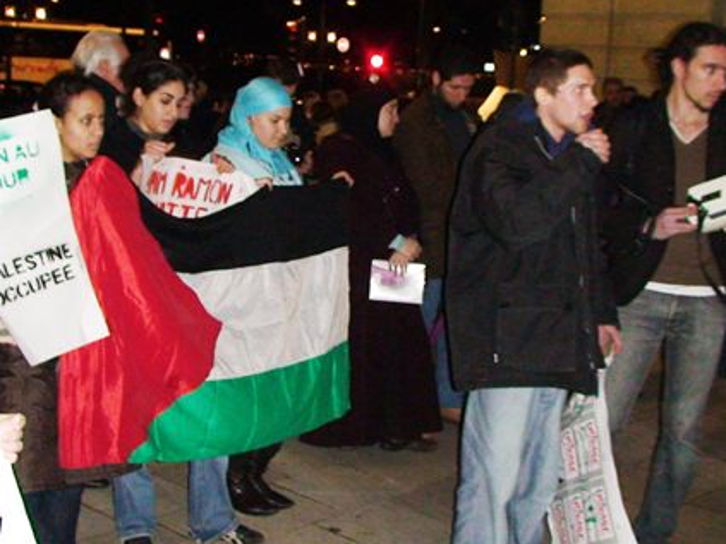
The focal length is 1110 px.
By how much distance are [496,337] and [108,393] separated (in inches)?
51.3

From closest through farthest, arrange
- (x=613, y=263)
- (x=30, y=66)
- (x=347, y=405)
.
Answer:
(x=613, y=263) < (x=347, y=405) < (x=30, y=66)

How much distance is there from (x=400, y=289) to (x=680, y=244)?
165 centimetres

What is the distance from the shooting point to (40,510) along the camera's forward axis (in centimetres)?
383

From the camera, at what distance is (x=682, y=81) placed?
407 cm

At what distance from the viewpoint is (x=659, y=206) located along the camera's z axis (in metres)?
4.08

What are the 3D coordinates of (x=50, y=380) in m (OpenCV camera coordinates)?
(-1.02, 0.35, 3.66)

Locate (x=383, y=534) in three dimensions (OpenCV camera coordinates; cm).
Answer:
(9, 109, 468)

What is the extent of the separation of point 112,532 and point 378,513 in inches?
44.8

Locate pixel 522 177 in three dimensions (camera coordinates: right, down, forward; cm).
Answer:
(51, -30, 354)

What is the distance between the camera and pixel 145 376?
3846mm

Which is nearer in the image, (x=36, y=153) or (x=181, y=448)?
(x=36, y=153)

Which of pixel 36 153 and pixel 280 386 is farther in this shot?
pixel 280 386

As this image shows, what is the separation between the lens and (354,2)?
237 ft

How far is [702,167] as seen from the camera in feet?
13.4

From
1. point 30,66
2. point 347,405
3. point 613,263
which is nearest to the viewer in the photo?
point 613,263

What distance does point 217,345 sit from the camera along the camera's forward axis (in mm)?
4360

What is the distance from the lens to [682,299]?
413 centimetres

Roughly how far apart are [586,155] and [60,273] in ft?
5.63

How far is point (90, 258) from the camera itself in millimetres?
3705

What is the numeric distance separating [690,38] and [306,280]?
183 centimetres

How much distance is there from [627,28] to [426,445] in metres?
10.1
